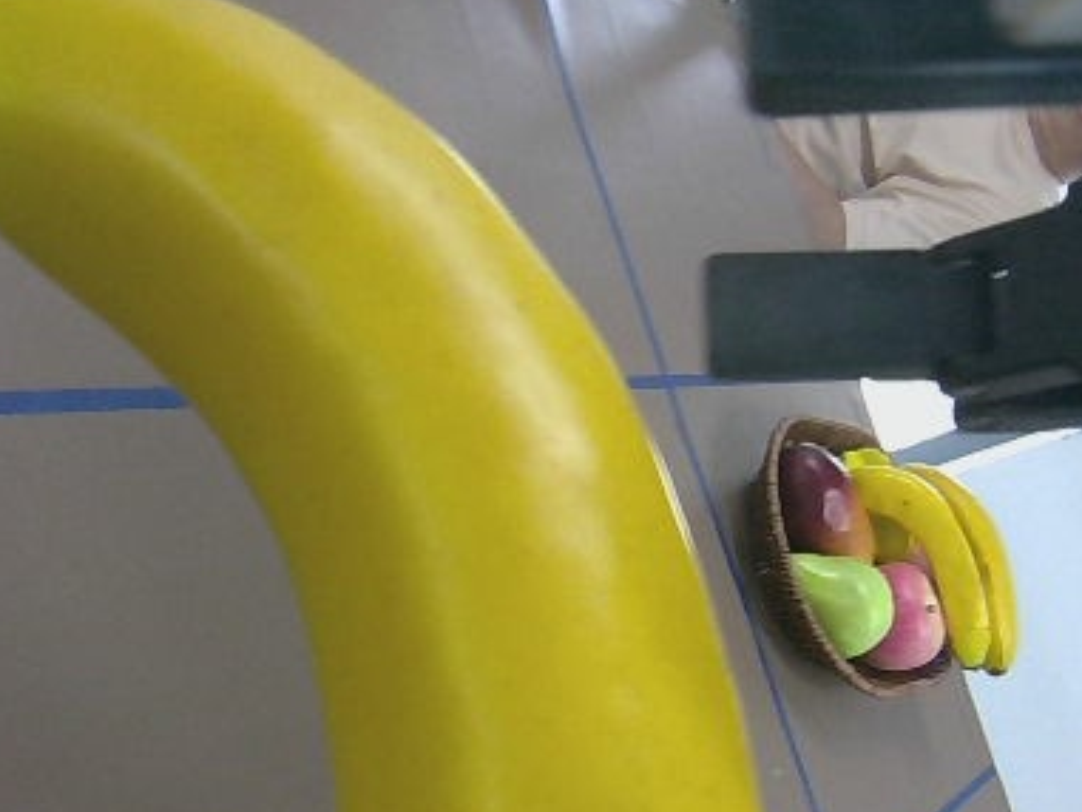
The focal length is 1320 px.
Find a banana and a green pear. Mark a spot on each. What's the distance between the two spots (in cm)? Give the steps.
Banana: pixel (895, 492), depth ≈ 103.7 cm
Green pear: pixel (844, 589), depth ≈ 96.0 cm
Gap across the image ≈ 9.9 cm
Depth gap = 103.7 - 96.0 = 7.7 cm
Distance = sqrt(gap across the image^2 + depth gap^2) = sqrt(9.9^2 + 7.7^2) = 12.5 cm
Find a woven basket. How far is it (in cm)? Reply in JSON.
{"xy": [771, 549], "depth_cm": 95.8}
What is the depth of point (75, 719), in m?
0.508
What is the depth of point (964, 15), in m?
0.146
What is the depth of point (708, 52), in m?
1.205
